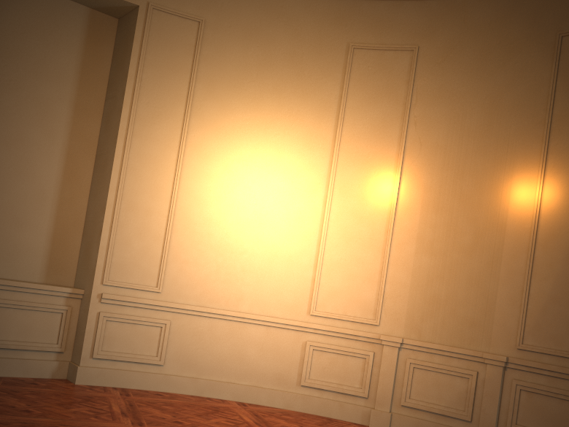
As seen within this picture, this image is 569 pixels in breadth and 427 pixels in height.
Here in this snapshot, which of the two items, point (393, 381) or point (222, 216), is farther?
point (222, 216)

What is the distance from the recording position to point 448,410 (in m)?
5.75

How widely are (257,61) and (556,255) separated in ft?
11.5

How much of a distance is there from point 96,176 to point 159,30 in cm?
159

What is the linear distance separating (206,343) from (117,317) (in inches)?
35.5

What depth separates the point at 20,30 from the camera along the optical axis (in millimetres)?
6399

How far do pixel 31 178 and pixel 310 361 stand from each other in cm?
328

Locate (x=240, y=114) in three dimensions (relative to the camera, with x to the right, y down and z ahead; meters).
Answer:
(-0.45, -1.01, 6.76)

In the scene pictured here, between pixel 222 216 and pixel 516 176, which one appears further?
pixel 222 216

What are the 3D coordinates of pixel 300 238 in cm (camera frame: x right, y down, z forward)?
(16, 25, 660)

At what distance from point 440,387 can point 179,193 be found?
317 centimetres

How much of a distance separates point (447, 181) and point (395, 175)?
52 centimetres

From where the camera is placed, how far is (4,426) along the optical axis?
4.23m

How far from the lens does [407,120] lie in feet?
21.3

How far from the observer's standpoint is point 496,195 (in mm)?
5903

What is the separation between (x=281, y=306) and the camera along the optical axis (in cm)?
652

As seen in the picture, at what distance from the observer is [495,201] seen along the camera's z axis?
5.90 meters

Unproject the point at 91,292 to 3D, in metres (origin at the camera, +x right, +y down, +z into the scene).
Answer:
(-1.85, 0.76, 6.22)

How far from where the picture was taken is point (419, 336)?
6.06 m

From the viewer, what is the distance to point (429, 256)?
6.16 m
